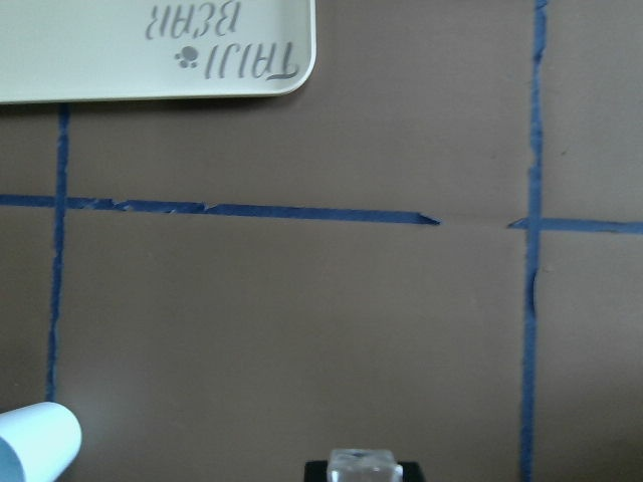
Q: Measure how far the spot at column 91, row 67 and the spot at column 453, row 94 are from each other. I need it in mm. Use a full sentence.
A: The direct distance between the spot at column 91, row 67 and the spot at column 453, row 94 works out to 307 mm.
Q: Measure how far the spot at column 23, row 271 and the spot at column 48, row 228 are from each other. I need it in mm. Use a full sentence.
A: The direct distance between the spot at column 23, row 271 and the spot at column 48, row 228 works out to 44 mm.
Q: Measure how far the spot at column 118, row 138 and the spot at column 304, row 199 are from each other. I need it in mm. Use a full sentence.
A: The direct distance between the spot at column 118, row 138 and the spot at column 304, row 199 works out to 169 mm.
